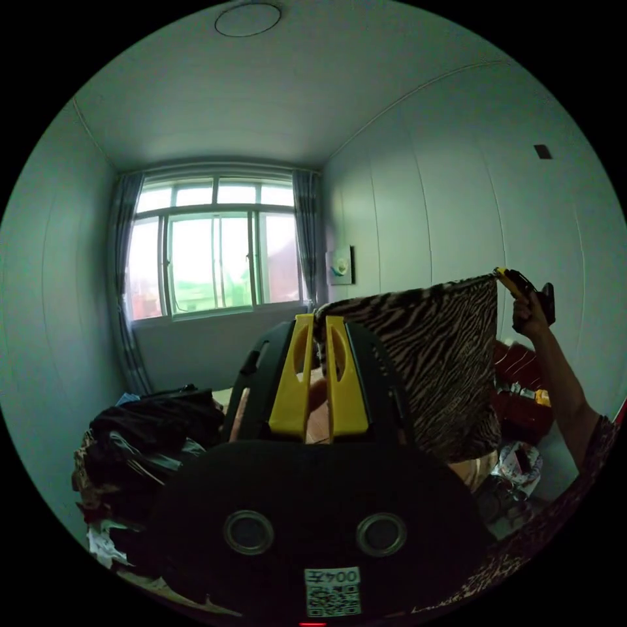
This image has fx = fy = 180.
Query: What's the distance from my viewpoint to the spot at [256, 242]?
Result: 279 centimeters
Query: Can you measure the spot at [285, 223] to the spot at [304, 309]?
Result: 156 centimeters
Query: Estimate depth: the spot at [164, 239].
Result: 205 centimeters
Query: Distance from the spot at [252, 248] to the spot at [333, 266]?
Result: 137 centimeters
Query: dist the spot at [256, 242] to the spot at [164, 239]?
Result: 151 centimeters
